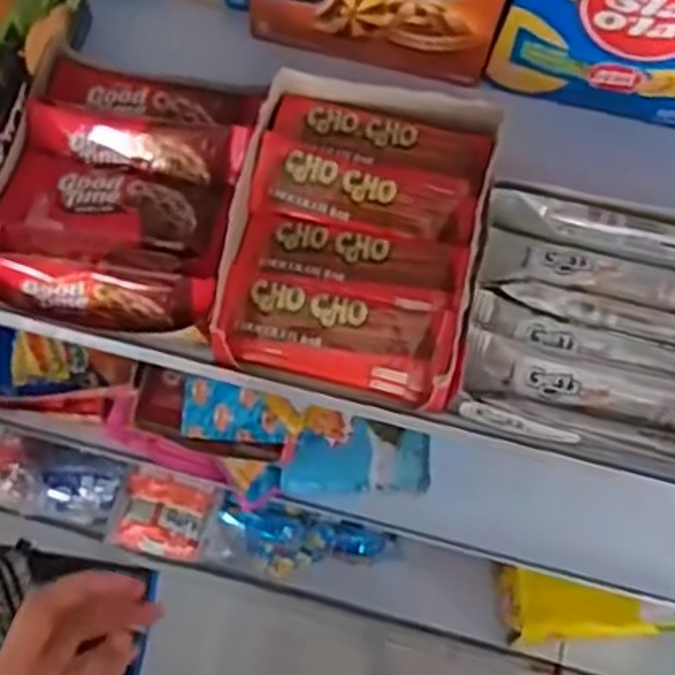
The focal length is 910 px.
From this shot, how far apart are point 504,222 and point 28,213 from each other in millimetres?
249

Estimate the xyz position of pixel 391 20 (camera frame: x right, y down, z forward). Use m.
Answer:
(0.030, -0.177, 0.493)

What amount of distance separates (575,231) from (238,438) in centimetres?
38.6

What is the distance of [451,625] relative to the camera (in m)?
1.184

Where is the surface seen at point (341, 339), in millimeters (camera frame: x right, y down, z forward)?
(2, 1, 458)

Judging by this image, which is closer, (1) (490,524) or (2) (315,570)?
(1) (490,524)

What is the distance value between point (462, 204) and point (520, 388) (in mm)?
101

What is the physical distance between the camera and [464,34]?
494 mm

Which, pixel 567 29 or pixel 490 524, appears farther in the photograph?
pixel 490 524

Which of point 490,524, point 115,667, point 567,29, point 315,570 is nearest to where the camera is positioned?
point 115,667

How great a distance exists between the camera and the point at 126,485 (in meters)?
1.023

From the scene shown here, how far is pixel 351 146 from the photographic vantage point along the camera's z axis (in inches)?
19.05

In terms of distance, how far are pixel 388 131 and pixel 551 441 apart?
0.591 ft

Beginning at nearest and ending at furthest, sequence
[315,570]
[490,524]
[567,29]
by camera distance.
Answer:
[567,29] < [490,524] < [315,570]

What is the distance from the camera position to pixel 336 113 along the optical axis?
48.3 centimetres

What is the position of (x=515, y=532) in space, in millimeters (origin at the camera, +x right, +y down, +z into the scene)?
(153, 166, 811)

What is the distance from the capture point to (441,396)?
0.443 m

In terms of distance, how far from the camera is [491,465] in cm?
79.8

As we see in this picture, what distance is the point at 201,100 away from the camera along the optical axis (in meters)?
0.494

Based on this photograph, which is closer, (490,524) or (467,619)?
(490,524)

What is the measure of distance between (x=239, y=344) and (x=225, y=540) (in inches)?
25.79

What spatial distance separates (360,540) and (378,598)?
177 millimetres

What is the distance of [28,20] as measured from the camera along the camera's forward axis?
0.458 m
